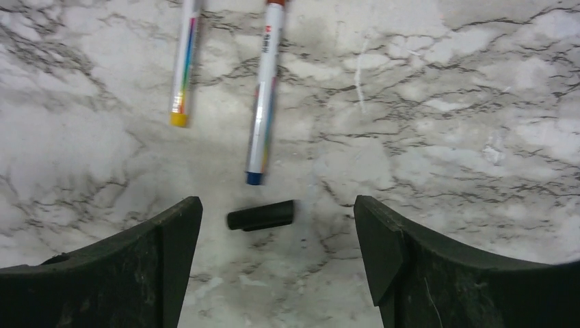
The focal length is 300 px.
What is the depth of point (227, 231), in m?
0.185
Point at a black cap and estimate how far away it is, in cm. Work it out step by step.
Pixel: (271, 215)
Endpoints: (227, 224), (293, 211)
Size in pixels = sqrt((293 - 227)^2 + (224 - 211)^2) = 67 px
Physical size: about 4.1 cm
Depth = focal length * physical size / size in pixels = 300 * 4.1 / 67 = 18.4 cm
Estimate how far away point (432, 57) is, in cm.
16.0
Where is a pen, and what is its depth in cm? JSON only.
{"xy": [258, 147], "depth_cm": 16.9}
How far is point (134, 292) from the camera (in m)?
0.083
